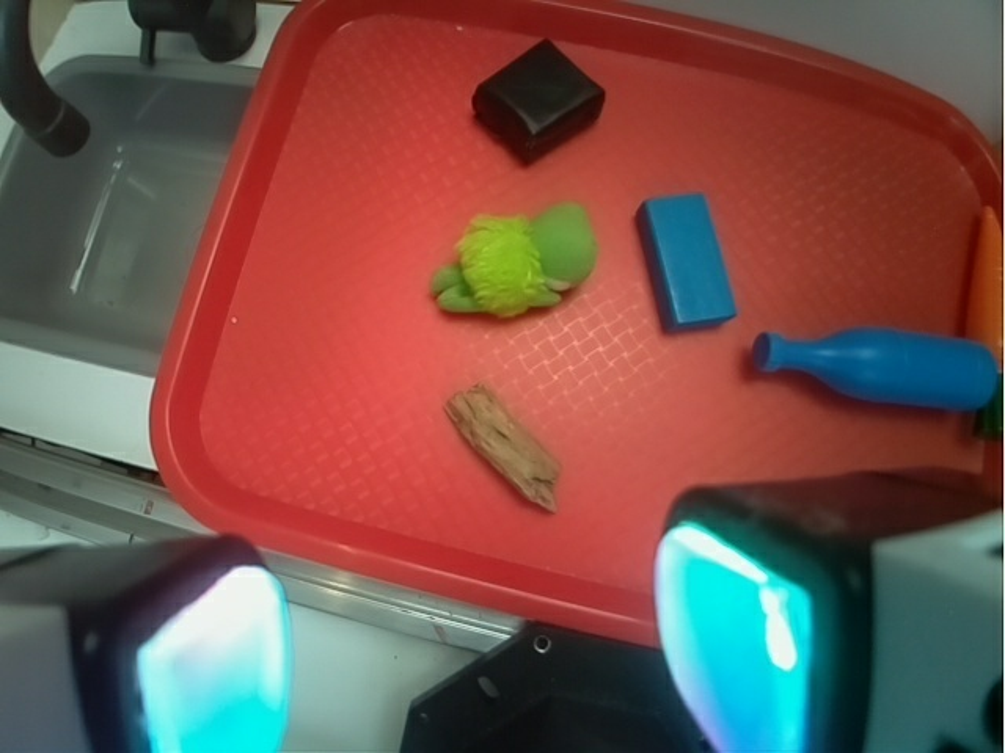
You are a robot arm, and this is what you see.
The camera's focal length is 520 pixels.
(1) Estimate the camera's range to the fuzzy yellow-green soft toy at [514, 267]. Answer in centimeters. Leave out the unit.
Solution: 21
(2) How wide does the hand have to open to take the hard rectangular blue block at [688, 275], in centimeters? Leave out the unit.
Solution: 3
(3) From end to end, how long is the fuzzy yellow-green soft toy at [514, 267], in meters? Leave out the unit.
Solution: 0.07
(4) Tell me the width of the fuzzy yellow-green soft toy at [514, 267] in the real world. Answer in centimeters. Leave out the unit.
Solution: 4
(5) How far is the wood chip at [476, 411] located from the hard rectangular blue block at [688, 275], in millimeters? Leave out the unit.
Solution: 110
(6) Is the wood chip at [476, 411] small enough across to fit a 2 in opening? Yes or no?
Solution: Yes
